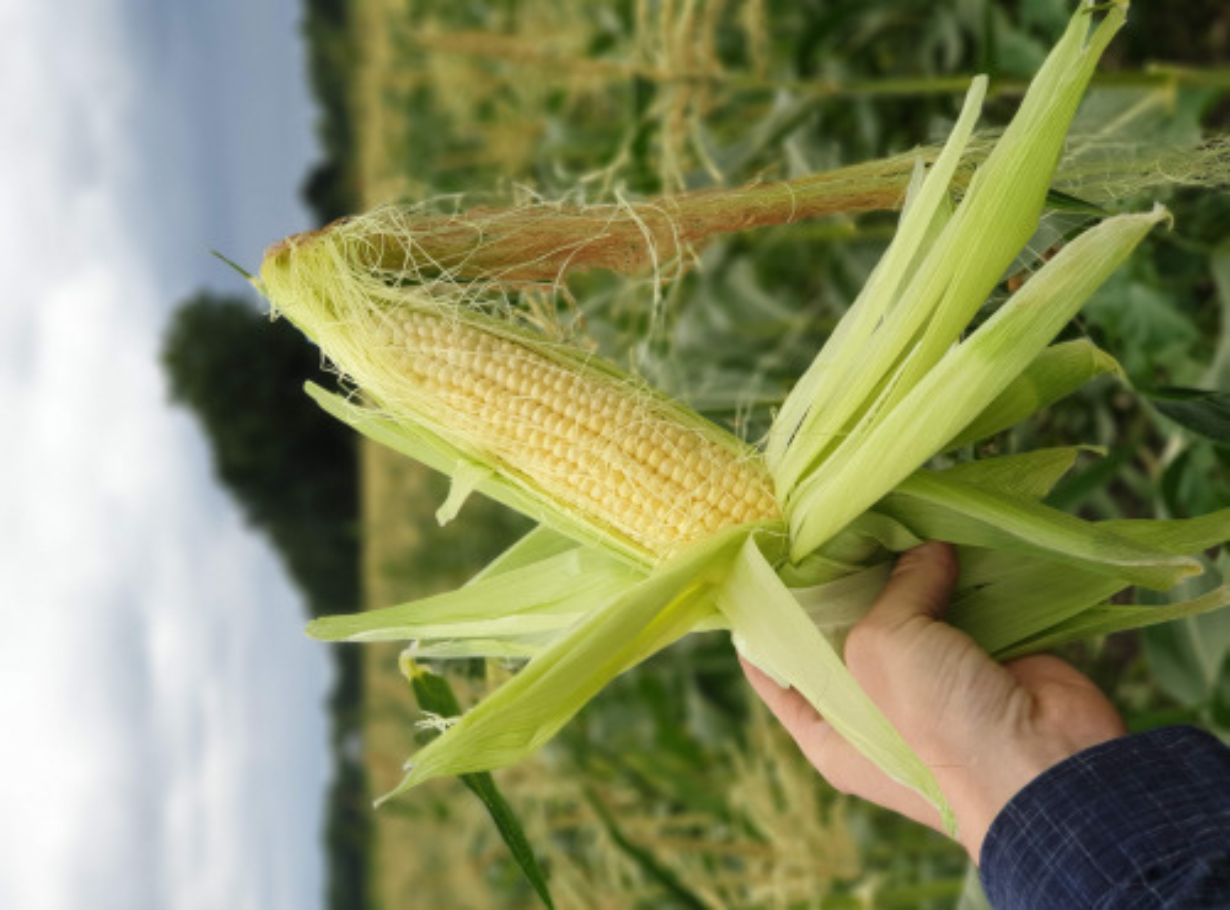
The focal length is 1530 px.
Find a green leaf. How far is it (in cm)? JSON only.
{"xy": [960, 387], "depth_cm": 48.6}
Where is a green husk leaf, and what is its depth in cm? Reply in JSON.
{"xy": [579, 662], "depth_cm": 49.8}
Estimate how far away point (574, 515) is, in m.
0.562
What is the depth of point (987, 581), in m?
0.553
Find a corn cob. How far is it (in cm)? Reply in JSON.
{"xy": [532, 407], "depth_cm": 54.5}
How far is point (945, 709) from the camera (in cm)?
50.6
